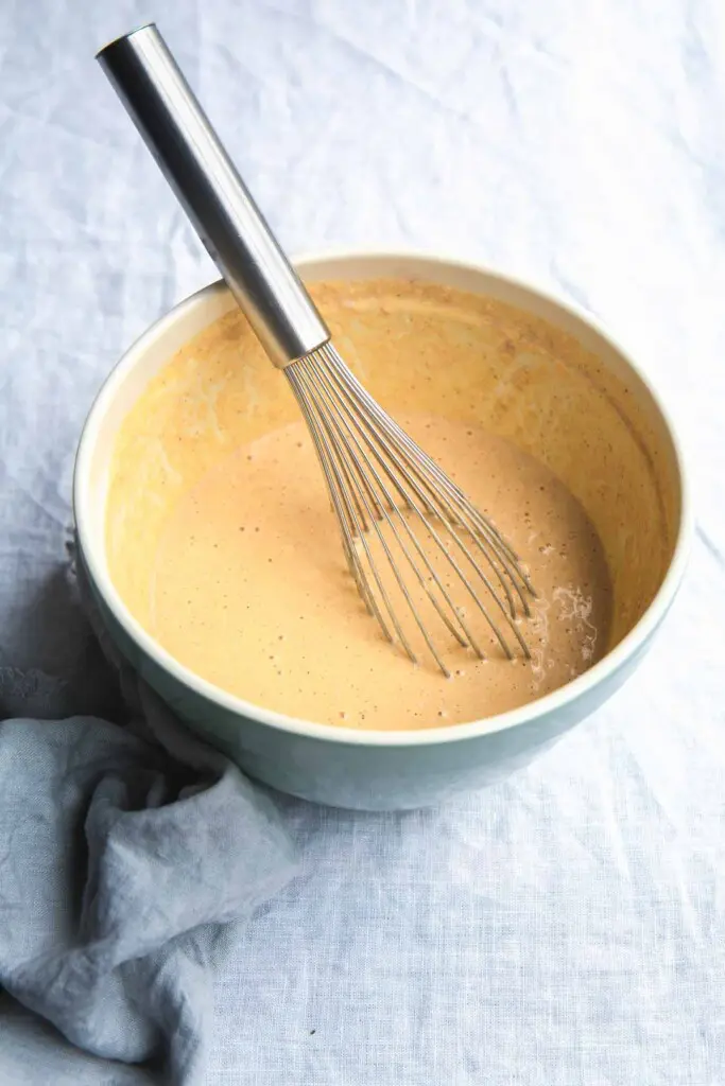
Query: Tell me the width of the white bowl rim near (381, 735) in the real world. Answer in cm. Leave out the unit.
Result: 19.3
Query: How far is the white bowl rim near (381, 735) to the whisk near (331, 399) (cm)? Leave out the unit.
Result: 14.1
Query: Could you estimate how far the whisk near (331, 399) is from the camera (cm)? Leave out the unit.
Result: 69.6
